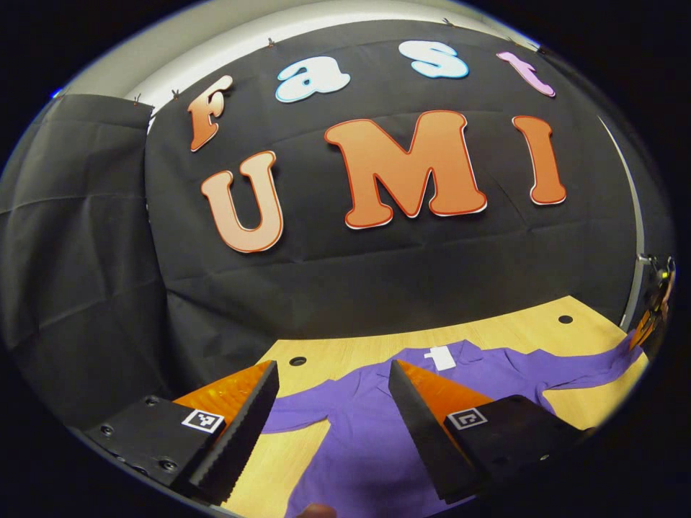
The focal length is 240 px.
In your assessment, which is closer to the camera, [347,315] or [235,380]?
[235,380]

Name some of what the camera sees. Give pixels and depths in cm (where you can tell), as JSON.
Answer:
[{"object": "purple ribbed garment", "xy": [366, 439]}, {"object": "wooden table", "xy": [516, 331], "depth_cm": 50.6}]

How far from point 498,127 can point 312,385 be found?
3.139 feet

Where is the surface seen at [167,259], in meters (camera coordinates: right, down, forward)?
(-0.754, -0.005, 0.769)

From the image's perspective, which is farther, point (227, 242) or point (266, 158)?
point (227, 242)

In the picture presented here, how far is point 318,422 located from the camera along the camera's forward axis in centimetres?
38.1

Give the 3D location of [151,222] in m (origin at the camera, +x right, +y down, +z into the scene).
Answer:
(-0.831, -0.190, 0.724)

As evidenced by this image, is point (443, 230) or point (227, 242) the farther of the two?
point (227, 242)

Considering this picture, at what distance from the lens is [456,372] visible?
0.43m

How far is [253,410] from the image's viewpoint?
8.5cm

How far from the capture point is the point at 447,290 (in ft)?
2.13

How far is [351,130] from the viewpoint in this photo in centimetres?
51.9

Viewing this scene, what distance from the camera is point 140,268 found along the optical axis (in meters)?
0.65

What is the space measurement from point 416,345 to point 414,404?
60.7 centimetres

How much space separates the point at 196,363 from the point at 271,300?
0.56 m

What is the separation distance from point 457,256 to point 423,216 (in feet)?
0.54

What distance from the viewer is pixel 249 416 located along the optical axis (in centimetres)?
7.8

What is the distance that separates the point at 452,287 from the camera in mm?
641
